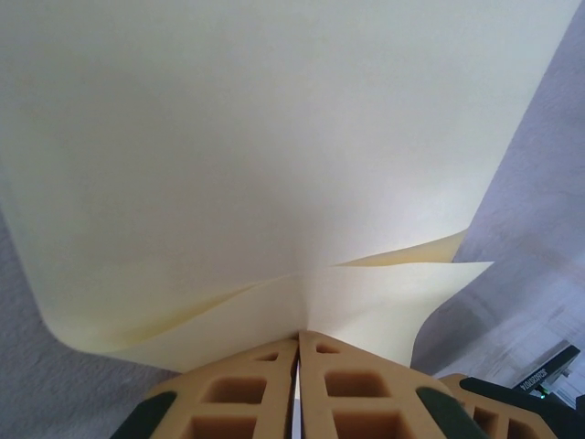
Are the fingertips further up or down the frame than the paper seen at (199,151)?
down
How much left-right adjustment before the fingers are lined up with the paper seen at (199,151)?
1.4 cm to the left
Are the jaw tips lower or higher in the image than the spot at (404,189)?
lower
